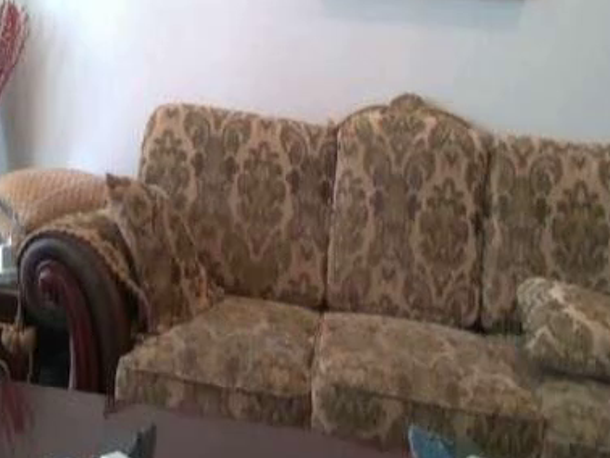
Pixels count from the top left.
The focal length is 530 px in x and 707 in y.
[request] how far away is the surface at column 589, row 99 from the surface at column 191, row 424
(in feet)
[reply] Straight line: 6.3 feet.
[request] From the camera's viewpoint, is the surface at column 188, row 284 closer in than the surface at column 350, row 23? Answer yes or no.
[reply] Yes
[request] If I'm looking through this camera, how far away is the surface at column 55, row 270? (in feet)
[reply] Its depth is about 4.7 feet.
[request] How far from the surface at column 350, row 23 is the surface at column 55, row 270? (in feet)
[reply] approx 4.6 feet
